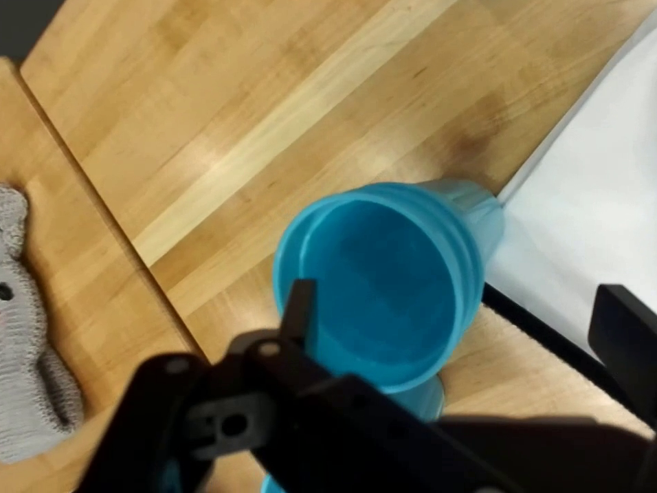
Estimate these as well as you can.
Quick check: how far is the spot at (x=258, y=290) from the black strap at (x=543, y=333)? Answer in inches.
8.0
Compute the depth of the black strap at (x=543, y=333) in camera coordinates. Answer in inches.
11.4
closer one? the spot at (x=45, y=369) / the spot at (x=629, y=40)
spot at (x=629, y=40)
